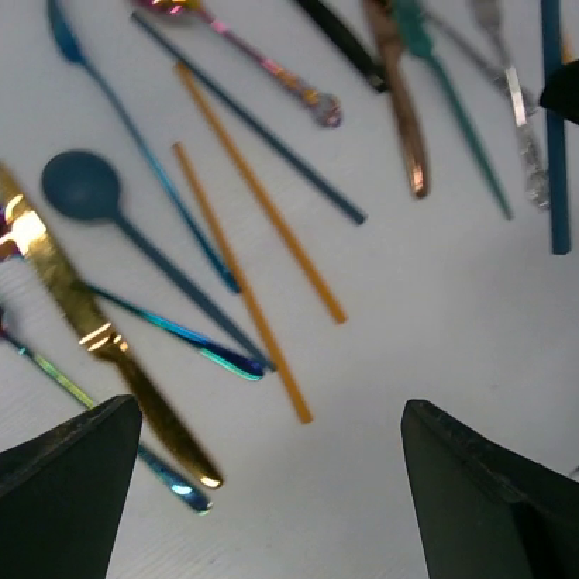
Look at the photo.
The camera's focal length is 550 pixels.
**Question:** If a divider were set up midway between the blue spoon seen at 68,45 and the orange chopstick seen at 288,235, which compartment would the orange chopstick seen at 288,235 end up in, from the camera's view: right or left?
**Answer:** right

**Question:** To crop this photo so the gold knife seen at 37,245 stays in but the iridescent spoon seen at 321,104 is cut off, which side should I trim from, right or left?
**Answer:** right

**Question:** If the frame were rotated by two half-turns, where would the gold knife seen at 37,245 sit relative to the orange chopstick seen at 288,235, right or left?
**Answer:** left

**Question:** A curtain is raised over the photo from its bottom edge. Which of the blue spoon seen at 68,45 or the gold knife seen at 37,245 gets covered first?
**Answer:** the gold knife

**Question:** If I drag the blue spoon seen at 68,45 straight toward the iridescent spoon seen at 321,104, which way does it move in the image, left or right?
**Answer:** right

